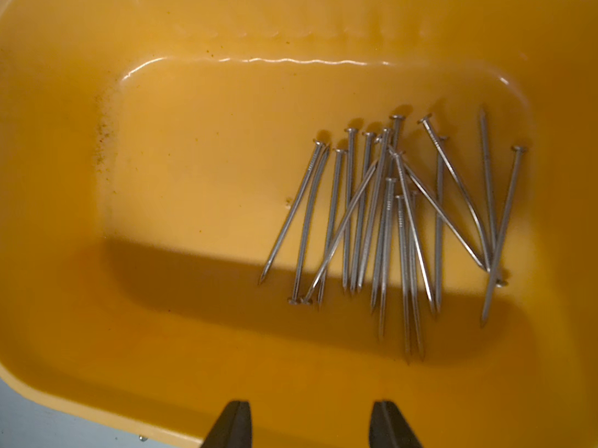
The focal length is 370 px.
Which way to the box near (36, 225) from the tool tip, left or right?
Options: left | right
left
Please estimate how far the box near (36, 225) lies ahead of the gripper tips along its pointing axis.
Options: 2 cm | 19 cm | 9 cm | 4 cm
9 cm
